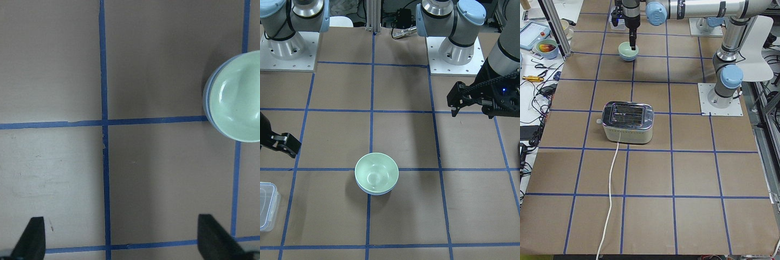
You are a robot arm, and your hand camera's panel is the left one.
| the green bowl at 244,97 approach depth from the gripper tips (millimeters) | 278 |
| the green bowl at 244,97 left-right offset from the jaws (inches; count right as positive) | 9.1 |
